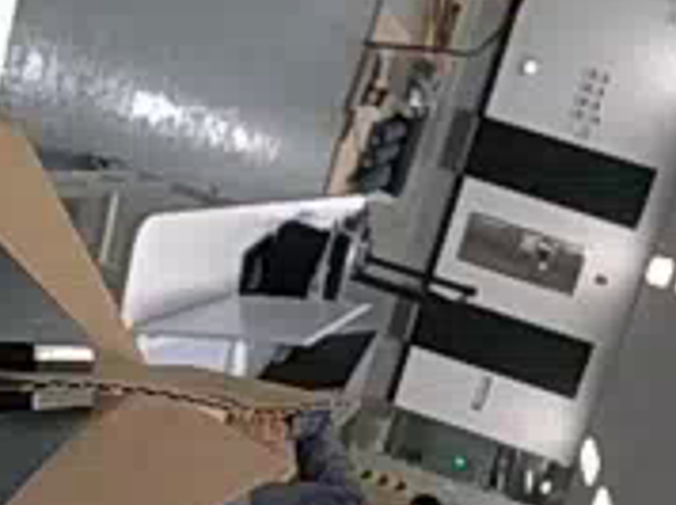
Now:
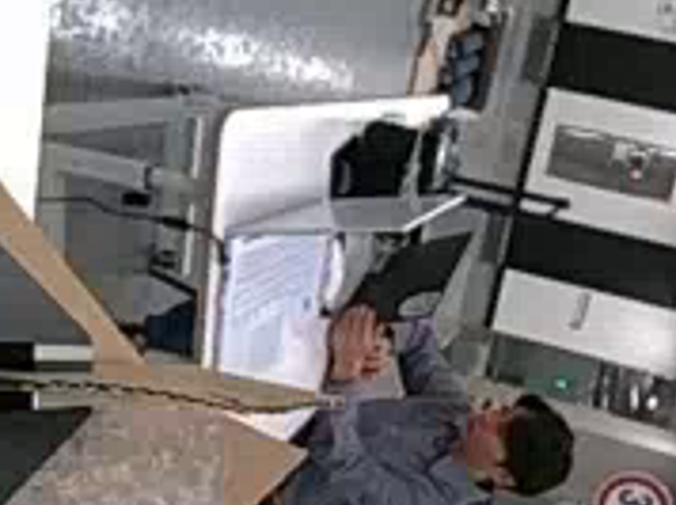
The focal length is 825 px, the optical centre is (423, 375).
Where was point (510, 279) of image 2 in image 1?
[415, 356]
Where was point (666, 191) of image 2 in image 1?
[569, 284]
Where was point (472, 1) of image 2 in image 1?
[396, 94]
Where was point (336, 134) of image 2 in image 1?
[249, 233]
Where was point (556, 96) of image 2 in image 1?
[471, 186]
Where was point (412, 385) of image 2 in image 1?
[308, 470]
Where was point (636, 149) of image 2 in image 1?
[542, 243]
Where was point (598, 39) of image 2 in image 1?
[513, 137]
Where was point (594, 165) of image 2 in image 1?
[503, 253]
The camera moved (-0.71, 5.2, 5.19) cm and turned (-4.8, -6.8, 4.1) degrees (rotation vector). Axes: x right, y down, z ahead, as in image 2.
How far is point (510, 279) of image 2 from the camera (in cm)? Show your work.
Match in image 1: (415, 356)
Lens distortion: small
Corrected for the turn = (415, 356) rotated by (4.8, 6.8, -4.1) degrees = (510, 283)
Disparity in y = 283 - 279 = 4 px, too small to triangulate
Estimated depth: about 1046.7 cm
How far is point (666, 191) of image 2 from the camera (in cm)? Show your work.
Match in image 1: (569, 284)
Lens distortion: small
Corrected for the turn = (569, 284) rotated by (4.8, 6.8, -4.1) degrees = (666, 195)
Disparity in y = 195 - 191 = 4 px, too small to triangulate
Estimated depth: about 967.6 cm
